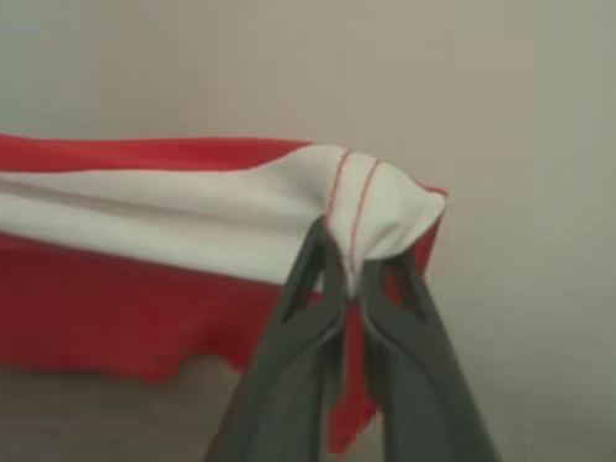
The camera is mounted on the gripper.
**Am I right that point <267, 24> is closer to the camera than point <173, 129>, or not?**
Yes

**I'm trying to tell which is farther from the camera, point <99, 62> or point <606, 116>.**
Point <99, 62>

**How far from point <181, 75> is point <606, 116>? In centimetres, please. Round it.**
24cm

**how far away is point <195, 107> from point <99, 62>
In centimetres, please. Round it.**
7cm

